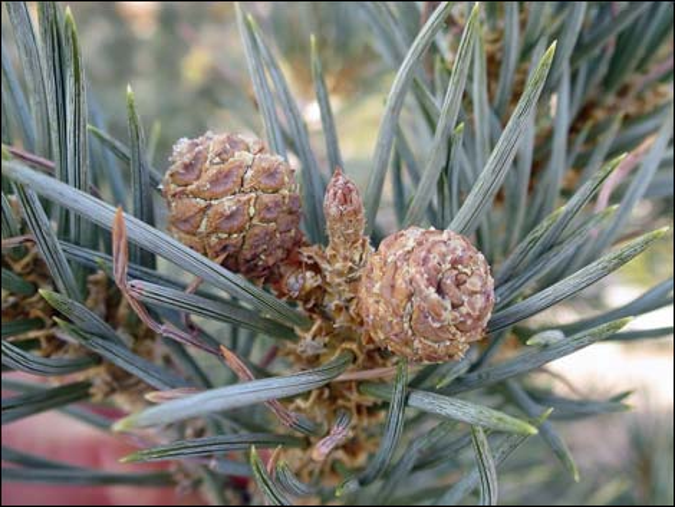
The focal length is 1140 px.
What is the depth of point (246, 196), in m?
0.116
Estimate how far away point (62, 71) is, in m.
0.108
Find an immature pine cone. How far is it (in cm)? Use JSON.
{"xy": [233, 203], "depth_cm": 11.5}
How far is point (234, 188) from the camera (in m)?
0.115
